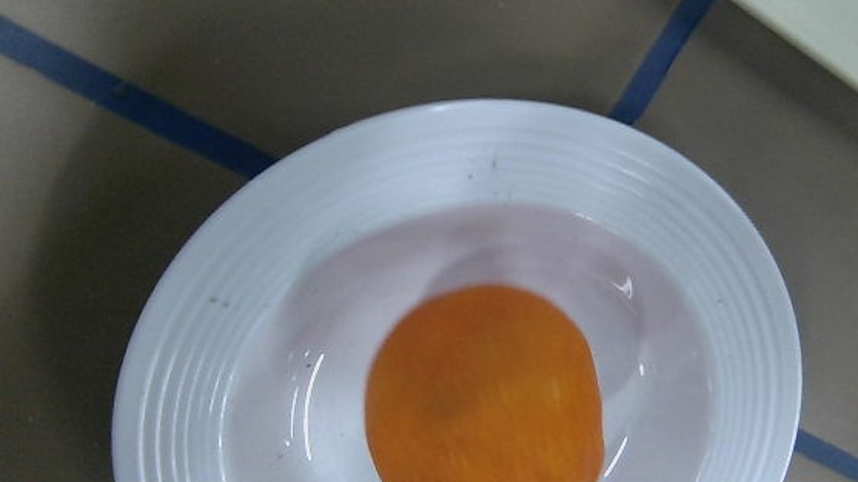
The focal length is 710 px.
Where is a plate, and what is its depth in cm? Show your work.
Pixel: (416, 204)
Opposite edges: (125, 361), (799, 365)
Apparent span = √((799 - 125)² + (365 - 361)²) = 674 px
Actual span ≈ 21.9 cm
Distance = focal length · actual span / apparent span = 710 · 21.9 / 674 = 23.1 cm
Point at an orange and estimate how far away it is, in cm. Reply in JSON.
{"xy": [484, 405], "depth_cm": 22.9}
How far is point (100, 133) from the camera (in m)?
0.215
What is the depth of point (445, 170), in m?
0.211
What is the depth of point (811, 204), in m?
0.269
